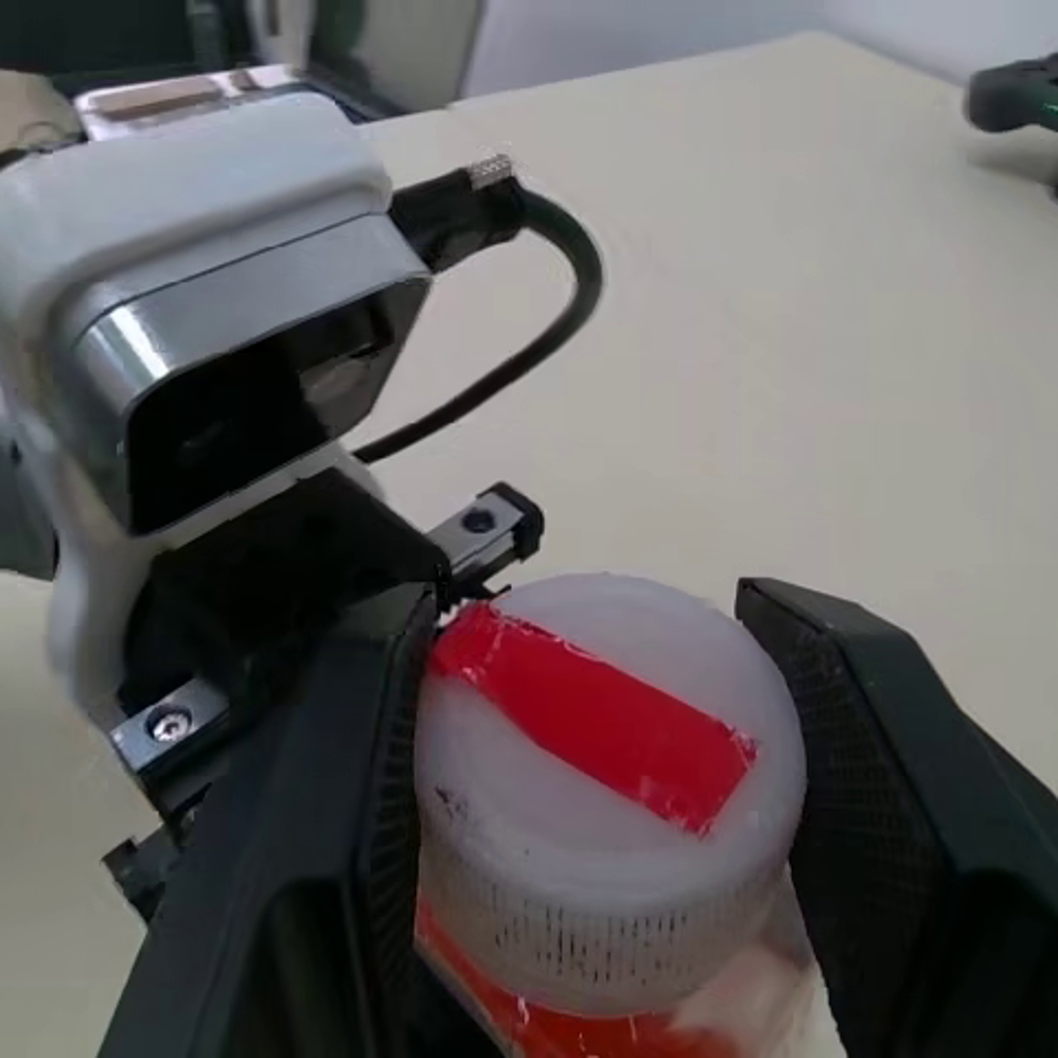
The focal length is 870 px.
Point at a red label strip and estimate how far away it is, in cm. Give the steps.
Location: (666, 754)
Edge pixels: (441, 634), (732, 791)
Span in pixels = √((732 - 441)² + (791 - 634)²) = 331 px
Real span ≈ 3.1 cm
Depth = focal length · real span / span in pixels = 870 · 3.1 / 331 = 8.1 cm
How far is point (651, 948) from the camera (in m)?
0.075
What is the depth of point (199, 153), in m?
0.097
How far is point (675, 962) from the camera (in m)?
0.077
